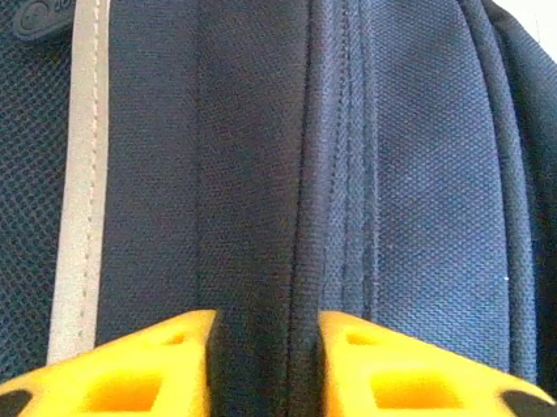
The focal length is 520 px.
1. How far off are the gripper fingertips from the bag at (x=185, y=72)? Use cm. Number only.
5
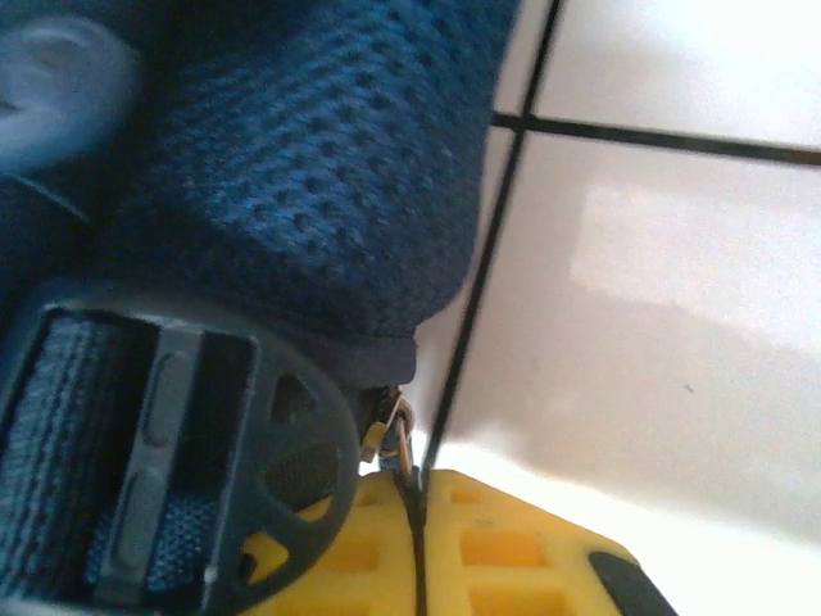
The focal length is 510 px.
2. How far off are the gripper fingertips from the black strap buckle at (x=195, y=336)? Use cm. Number only.
6
